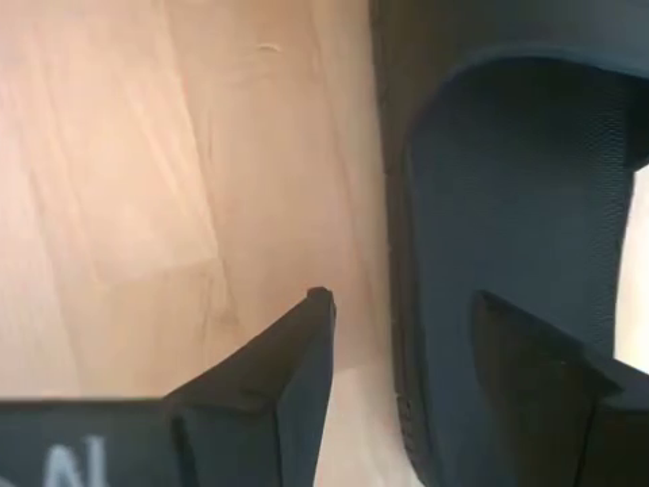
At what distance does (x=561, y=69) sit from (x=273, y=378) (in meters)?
0.157

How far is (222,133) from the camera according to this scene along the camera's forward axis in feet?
0.498

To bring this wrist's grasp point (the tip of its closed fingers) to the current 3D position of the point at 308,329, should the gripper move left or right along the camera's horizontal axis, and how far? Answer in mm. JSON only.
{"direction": "left", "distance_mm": 24}

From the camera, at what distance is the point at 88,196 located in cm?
14.5

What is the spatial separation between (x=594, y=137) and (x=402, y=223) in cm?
8.5

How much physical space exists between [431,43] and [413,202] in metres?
0.051

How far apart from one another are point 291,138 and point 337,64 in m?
0.033

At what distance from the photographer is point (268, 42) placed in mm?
155

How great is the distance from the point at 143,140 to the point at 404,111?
0.085m

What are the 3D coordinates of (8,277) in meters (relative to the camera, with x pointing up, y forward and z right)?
(-0.010, 0.142, -0.095)

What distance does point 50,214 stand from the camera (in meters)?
0.144

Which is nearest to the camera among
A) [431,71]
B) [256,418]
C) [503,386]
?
[256,418]

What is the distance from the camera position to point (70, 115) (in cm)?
14.4

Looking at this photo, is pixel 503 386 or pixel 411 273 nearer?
pixel 503 386

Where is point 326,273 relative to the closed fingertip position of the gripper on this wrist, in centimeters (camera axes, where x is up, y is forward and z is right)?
(0.7, 5.4, -2.0)

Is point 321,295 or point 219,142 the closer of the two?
point 321,295

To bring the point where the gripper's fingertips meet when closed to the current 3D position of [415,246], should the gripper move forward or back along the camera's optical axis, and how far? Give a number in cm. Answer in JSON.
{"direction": "forward", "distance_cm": 4.4}

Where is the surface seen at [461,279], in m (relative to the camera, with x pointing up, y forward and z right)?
(-0.013, 0.156, 0.050)

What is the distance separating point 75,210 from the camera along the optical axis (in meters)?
0.144

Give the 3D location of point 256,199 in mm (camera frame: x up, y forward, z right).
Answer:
(15, 154, -23)

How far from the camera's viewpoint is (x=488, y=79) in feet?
0.500

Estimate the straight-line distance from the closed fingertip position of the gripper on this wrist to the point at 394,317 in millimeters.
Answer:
55

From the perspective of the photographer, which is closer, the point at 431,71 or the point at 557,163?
the point at 431,71

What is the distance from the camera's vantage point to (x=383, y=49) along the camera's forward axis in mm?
153

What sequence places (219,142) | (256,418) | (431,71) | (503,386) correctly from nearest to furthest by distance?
(256,418)
(503,386)
(431,71)
(219,142)

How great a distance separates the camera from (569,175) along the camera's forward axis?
161 millimetres

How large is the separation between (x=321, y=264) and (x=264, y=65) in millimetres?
72
